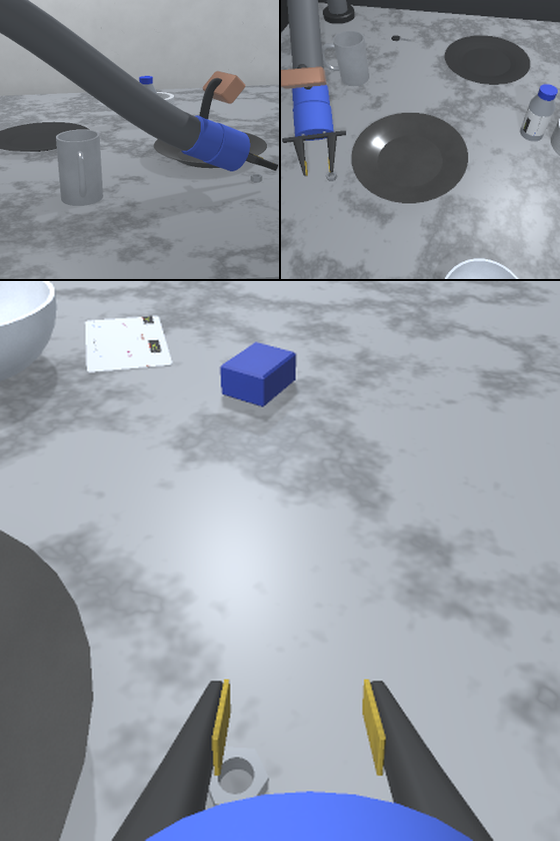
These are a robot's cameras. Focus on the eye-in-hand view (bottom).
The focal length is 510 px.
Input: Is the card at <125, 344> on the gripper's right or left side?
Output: The card at <125, 344>? left.
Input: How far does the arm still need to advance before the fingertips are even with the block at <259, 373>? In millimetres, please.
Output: Around 194 millimetres to go.
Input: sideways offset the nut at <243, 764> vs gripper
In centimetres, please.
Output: Close to 1.5 centimetres to the left.
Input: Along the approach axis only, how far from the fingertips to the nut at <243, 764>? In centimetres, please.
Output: 0.5 centimetres along the approach axis.
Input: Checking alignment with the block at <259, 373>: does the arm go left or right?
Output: Left for the block at <259, 373>.
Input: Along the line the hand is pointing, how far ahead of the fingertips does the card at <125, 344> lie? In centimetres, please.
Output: Close to 27.0 centimetres.
